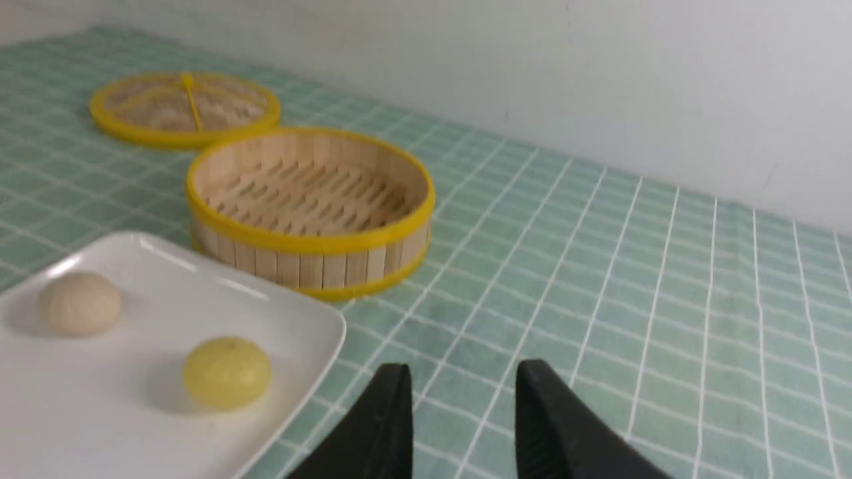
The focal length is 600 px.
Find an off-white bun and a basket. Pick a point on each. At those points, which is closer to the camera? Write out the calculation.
Off-white bun: at (81, 298), depth ≈ 42.4 cm
Basket: at (311, 197), depth ≈ 60.4 cm
Compare the depths: 42.4 < 60.4
Answer: off-white bun
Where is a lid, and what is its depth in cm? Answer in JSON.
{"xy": [167, 110], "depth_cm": 72.9}
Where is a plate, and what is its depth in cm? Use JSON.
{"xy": [102, 420], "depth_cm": 38.4}
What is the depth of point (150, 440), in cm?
37.7
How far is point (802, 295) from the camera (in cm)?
61.7
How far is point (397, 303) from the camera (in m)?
0.525
